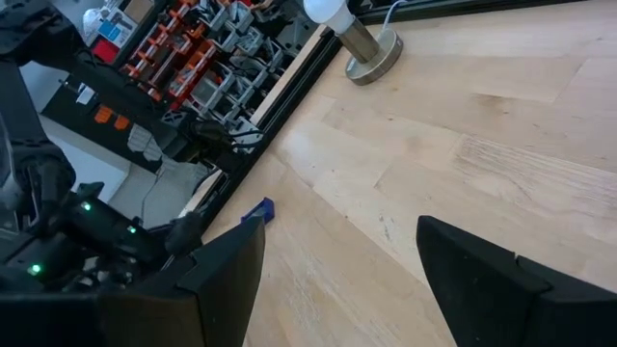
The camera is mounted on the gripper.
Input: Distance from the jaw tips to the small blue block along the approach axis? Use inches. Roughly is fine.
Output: 13
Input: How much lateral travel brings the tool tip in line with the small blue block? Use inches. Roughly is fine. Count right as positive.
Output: -3
